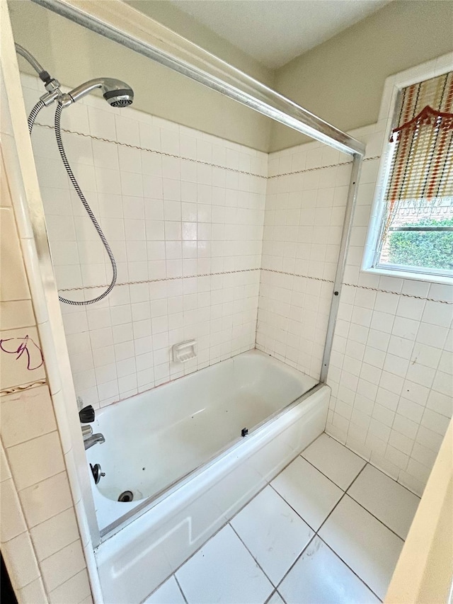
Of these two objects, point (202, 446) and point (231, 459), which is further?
point (202, 446)

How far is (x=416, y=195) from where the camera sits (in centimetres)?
120

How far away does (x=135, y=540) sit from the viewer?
0.84 metres

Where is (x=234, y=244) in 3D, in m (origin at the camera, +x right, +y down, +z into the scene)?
(0.06, -0.42, 1.75)

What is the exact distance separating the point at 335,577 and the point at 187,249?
173 centimetres

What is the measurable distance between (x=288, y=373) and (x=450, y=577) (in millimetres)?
1485

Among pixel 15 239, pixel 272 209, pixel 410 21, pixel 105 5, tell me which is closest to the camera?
pixel 15 239

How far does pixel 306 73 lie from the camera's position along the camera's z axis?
145 cm

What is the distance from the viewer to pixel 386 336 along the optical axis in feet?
4.39

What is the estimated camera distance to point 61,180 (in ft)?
3.49

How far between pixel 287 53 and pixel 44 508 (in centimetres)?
225

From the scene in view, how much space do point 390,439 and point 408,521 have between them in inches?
14.3

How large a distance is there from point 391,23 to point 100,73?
1342mm

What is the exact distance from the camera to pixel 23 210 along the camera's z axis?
0.39 meters

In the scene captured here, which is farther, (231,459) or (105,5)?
(231,459)

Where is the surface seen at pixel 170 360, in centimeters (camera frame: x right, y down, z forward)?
(-38, 39, 163)

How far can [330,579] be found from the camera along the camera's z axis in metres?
1.02

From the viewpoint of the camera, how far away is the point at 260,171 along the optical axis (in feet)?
5.75

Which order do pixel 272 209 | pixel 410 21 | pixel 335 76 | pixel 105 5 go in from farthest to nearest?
pixel 272 209 > pixel 335 76 > pixel 410 21 > pixel 105 5

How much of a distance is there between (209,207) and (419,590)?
1.63m

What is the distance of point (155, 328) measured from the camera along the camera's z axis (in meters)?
1.51

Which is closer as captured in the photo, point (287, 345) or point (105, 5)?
point (105, 5)

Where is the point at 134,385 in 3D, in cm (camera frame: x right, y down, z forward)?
(-57, 52, 150)
